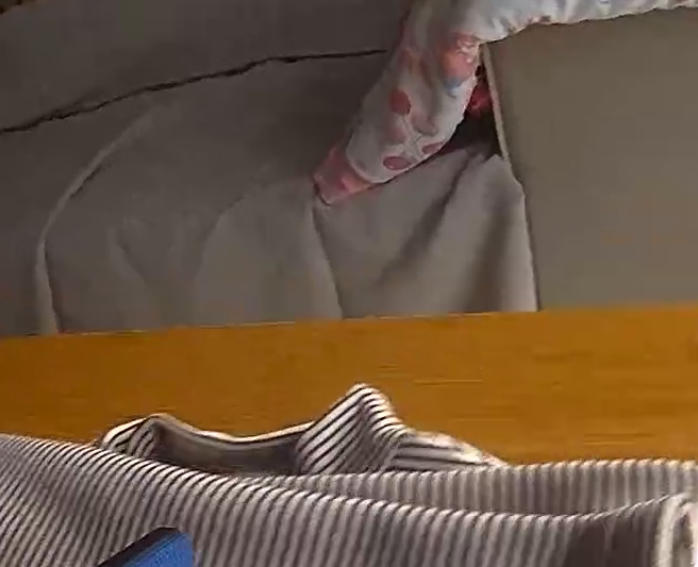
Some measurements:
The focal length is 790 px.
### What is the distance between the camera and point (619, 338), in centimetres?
31.4 centimeters

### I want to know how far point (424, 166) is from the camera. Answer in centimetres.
75.1 centimeters

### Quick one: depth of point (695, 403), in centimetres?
26.7 centimeters

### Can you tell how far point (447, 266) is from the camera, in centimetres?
77.0 centimeters

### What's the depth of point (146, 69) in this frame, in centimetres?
157.4 centimeters

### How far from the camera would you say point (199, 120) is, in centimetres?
109.6 centimeters

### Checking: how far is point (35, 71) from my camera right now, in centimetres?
169.3 centimeters

